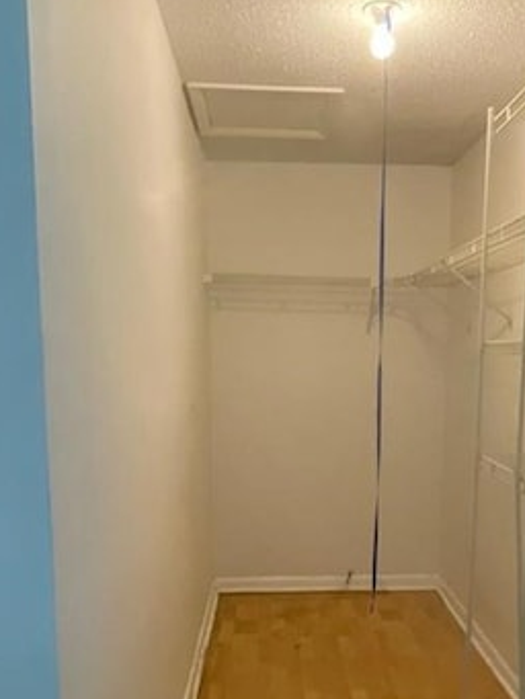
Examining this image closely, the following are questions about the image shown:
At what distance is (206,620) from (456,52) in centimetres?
279

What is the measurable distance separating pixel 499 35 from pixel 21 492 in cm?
220

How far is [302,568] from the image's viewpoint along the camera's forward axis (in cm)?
424

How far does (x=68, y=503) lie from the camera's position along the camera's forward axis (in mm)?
1131

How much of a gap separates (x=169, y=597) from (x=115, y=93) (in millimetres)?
1491

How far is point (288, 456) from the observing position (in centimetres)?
424

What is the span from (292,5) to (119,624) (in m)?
1.83

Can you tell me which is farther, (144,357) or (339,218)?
(339,218)

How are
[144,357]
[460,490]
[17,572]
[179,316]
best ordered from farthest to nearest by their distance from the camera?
1. [460,490]
2. [179,316]
3. [144,357]
4. [17,572]

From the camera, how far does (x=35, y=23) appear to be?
3.46 feet

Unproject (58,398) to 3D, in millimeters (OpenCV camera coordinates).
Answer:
(-302, 84, 1096)

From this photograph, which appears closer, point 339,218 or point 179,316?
point 179,316

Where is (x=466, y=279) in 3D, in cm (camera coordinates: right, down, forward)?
(108, -34, 372)

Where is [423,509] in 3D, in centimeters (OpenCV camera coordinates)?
(101, 102, 426)

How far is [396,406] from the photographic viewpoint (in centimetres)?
424

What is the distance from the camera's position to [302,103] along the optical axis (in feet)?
10.5

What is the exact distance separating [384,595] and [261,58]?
116 inches

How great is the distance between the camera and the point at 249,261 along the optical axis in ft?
13.9

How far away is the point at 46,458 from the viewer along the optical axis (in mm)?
1025

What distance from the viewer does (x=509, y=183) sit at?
3159 millimetres

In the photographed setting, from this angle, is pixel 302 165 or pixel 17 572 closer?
pixel 17 572

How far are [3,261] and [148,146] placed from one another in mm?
1196

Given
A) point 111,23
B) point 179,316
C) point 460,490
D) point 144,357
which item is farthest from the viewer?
point 460,490
